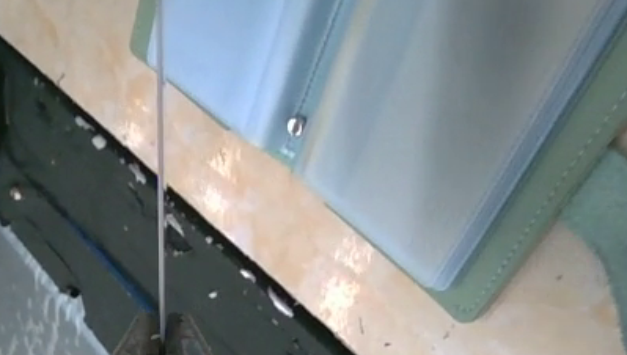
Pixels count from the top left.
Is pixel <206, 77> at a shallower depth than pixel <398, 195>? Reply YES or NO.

NO

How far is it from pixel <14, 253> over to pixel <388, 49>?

31.9 centimeters

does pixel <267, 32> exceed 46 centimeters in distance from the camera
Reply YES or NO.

NO

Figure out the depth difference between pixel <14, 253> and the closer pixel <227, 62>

18.8 centimeters

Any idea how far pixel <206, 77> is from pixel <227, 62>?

1.1 centimeters

